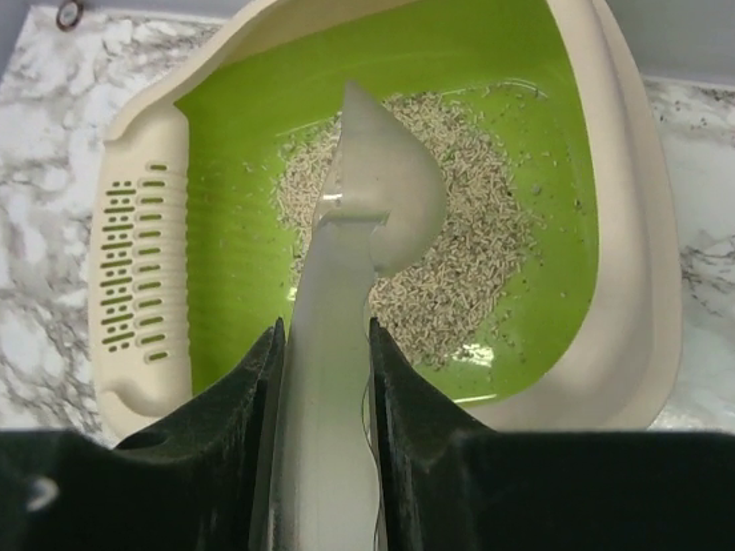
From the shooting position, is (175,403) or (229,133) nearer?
(175,403)

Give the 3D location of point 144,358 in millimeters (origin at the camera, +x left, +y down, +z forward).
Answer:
(144, 54, 333)

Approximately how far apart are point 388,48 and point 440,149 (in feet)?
0.253

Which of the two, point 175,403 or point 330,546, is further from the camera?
point 175,403

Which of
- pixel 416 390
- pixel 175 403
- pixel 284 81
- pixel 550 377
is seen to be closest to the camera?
pixel 416 390

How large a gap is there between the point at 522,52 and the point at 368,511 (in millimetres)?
311

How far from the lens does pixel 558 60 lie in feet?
1.032

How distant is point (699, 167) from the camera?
31.9 cm

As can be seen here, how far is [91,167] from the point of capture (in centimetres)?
51.5

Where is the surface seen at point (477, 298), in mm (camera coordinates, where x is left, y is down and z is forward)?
(-71, 15, 343)

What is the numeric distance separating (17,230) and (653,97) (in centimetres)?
59.6

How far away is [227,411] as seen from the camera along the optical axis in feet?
0.284

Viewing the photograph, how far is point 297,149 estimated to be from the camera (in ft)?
1.368

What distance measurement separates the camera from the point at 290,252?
1.325ft

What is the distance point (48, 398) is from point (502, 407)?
458mm

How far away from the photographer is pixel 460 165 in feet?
1.185

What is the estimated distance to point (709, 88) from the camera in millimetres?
329

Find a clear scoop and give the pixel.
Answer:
(368,193)
